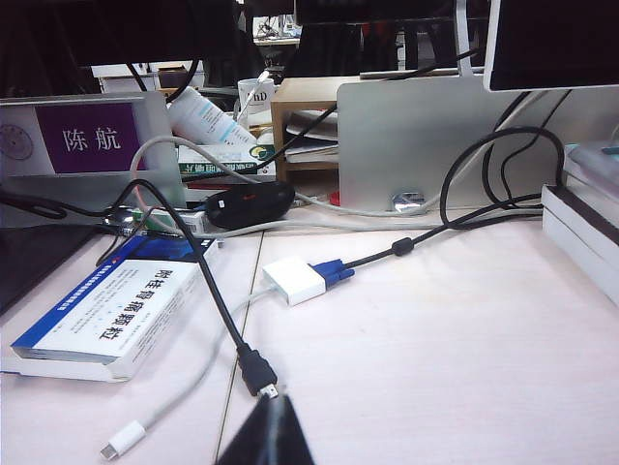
<question>which one is more distant pixel (522, 395) or pixel (3, 66)</question>
<answer>pixel (3, 66)</answer>
<question>hey which is further back, pixel (545, 52) or pixel (335, 246)</question>
<answer>pixel (335, 246)</answer>
<question>How far off is pixel (580, 106) from whoever took this picture in centimetres? Digits only.</question>
<answer>48.6</answer>
<question>Give the range difference of pixel (560, 111) relative to pixel (526, 24). [centimetres] Digits only.</question>
<answer>14.0</answer>
